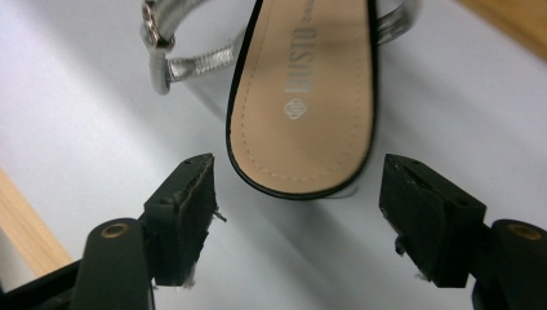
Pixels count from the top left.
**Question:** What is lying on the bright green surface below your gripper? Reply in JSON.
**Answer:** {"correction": "the surface is not bright green; it is white or pale grey", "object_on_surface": "a sandal"}

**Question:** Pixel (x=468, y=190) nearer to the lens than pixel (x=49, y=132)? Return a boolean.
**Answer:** true

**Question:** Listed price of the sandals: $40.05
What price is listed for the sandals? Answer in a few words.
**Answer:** $40.05

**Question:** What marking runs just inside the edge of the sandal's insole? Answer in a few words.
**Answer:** A line of stitching.

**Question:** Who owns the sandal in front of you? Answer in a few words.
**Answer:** Can't tell from the photo.

